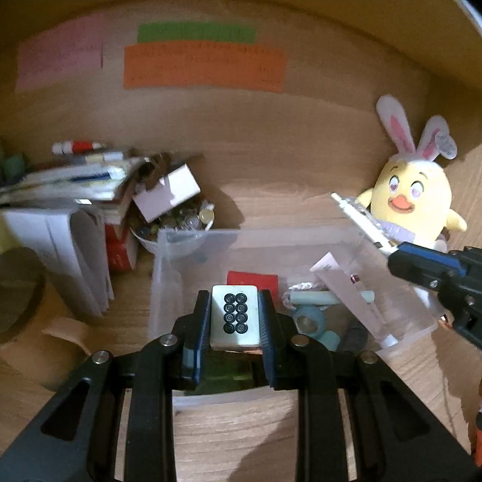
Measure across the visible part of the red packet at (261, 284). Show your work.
Real span ≈ 5.6 cm
Edges: (232, 270), (279, 292)
Apparent span = √((279 - 232)² + (292 - 270)²) = 52 px
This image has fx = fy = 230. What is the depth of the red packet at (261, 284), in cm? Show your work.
Distance = focal length × real span / apparent span = 230 × 5.6 / 52 = 24.8 cm
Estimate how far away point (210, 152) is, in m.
0.295
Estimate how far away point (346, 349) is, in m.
0.180
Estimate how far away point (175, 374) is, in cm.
6.7
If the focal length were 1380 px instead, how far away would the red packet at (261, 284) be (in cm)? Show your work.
Distance = focal length × real span / apparent span = 1380 × 5.6 / 52 = 148.6 cm
